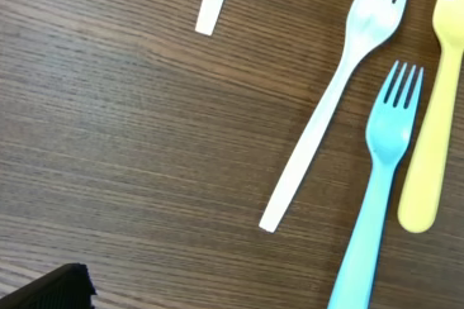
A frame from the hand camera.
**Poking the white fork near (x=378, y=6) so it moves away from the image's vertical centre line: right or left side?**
Left

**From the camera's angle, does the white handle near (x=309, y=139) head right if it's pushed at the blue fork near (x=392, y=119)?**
Yes

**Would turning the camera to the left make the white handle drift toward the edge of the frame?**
Yes

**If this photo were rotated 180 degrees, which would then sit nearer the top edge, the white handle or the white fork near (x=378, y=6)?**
The white handle

